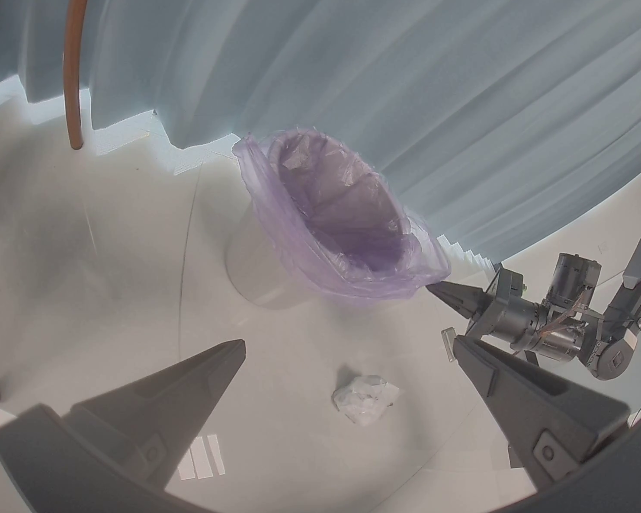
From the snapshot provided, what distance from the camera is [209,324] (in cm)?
35.2

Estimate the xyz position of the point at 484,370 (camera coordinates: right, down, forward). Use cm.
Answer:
(5.8, 4.3, 6.4)

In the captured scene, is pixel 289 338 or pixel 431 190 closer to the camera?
pixel 289 338

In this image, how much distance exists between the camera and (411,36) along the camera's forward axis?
27.3cm

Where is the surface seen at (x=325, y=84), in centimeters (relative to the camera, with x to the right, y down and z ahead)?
(0.2, -33.0, 36.0)

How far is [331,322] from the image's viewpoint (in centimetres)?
49.0

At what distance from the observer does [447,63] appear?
1.056 ft

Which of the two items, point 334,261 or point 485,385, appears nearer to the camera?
point 485,385

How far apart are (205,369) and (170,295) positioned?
1.095 ft

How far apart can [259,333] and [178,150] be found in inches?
17.26

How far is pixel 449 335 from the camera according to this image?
730 mm

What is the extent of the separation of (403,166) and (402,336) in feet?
1.669

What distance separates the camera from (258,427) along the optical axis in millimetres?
313

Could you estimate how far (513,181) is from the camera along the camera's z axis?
0.630m

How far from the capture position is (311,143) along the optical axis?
0.965 ft

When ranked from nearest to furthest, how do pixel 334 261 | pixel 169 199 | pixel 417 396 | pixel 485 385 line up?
pixel 485 385 < pixel 334 261 < pixel 169 199 < pixel 417 396

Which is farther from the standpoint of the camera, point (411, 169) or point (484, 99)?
point (411, 169)

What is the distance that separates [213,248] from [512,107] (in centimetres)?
79.5

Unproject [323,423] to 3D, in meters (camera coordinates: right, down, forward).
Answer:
(-0.001, 0.311, 0.369)

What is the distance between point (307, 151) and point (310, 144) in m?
0.011

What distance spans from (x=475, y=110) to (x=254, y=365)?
0.769m

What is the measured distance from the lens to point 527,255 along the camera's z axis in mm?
1339

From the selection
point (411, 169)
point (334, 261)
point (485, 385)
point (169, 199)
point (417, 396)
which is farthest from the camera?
point (411, 169)
